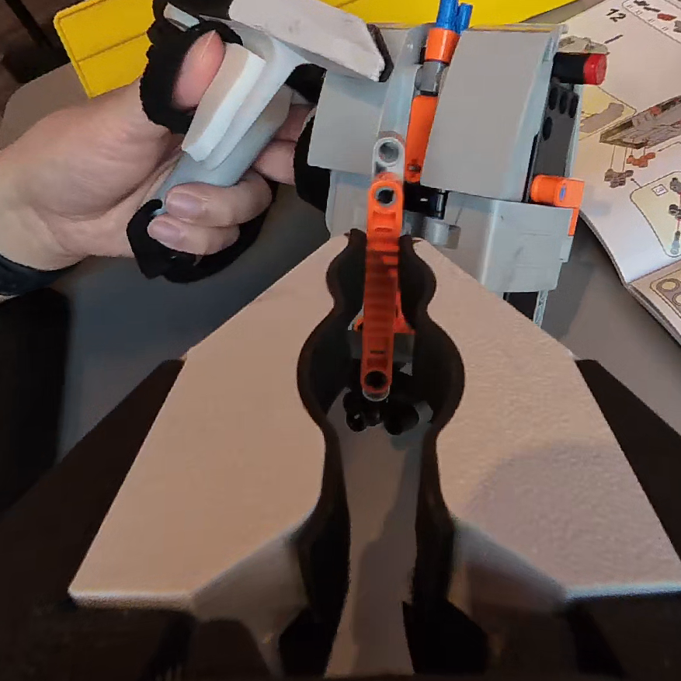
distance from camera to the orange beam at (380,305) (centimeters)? 14.3
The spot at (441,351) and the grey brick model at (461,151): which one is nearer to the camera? spot at (441,351)
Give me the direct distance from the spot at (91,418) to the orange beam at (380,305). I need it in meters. 0.187
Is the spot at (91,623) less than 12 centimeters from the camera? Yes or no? yes
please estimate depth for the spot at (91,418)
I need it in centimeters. 28.5
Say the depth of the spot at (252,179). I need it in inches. 10.0
